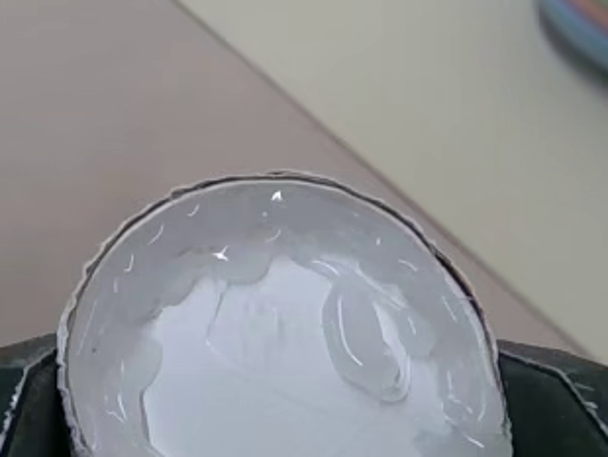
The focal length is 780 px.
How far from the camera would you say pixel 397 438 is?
8.6 cm

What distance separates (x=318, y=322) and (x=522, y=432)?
0.088 ft

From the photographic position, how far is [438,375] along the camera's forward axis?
0.09 m

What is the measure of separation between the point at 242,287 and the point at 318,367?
0.01 m

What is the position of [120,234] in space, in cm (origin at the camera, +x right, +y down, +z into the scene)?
(-2.3, 0.1, 9.6)

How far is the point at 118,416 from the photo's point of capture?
0.273 ft

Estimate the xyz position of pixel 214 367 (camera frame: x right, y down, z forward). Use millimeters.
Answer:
(-11, 16, 90)

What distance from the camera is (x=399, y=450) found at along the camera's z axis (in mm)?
85

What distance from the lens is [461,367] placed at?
0.300 feet

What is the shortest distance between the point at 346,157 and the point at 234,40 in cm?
10.7

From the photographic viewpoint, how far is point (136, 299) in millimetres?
93

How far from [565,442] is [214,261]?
1.83 inches

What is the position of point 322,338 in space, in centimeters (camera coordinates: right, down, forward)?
(0.2, 1.3, 9.5)

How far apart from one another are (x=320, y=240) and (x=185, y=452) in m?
0.04

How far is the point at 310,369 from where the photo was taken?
9.2 centimetres

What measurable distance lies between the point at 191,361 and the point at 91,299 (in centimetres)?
1.4

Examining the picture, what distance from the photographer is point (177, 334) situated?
0.304 ft

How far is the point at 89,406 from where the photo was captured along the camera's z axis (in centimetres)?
8.3
